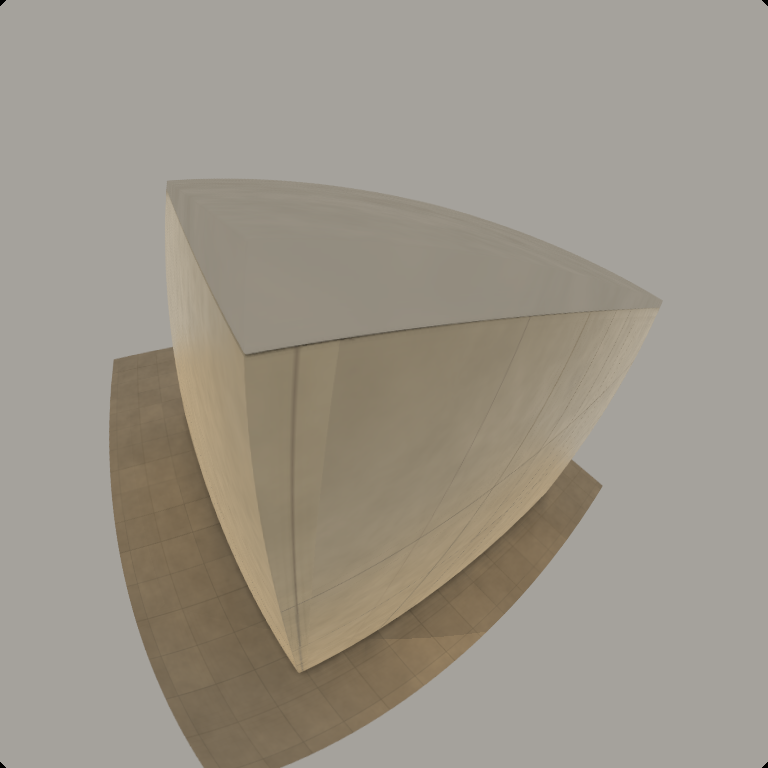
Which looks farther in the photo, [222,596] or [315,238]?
[222,596]

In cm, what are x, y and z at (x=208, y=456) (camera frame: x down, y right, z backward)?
(19.8, -48.0, -78.4)

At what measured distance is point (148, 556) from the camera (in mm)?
1809

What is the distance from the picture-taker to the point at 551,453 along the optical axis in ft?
4.423

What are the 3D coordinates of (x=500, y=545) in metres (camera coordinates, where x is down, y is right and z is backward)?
(1.507, 1.087, -2.640)

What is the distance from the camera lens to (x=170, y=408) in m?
3.158

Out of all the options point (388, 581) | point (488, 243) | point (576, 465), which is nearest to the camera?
point (488, 243)

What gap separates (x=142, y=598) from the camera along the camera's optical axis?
152.4 cm

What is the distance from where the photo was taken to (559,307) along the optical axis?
0.438 meters

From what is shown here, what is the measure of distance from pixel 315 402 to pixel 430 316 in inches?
4.63

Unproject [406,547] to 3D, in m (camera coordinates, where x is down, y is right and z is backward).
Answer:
(0.372, 0.051, -0.674)

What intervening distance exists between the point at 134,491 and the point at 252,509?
296.0cm

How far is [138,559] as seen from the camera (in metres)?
1.752

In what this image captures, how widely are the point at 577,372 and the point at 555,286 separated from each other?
48.3cm

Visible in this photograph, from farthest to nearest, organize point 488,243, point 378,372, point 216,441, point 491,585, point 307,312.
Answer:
point 491,585 → point 216,441 → point 488,243 → point 378,372 → point 307,312

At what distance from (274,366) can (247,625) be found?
238.9 cm

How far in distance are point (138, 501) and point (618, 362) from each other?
3.656 meters

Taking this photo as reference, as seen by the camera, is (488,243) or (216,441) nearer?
(488,243)

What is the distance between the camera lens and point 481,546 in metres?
1.981

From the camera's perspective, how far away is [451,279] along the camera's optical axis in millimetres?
256

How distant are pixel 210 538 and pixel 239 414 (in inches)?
102.00

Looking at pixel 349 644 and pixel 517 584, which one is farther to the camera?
pixel 517 584

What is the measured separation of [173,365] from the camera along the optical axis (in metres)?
3.788
